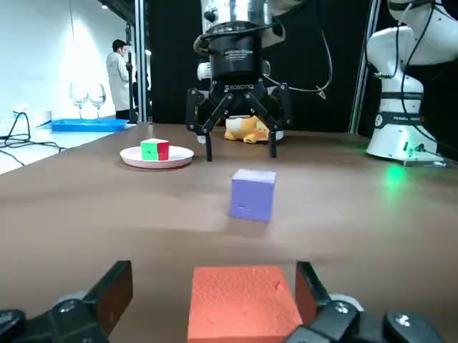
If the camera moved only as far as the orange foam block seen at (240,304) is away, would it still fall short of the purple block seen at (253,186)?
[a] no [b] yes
[b]

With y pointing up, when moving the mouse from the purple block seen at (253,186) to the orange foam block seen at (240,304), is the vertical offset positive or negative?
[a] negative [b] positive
[a]

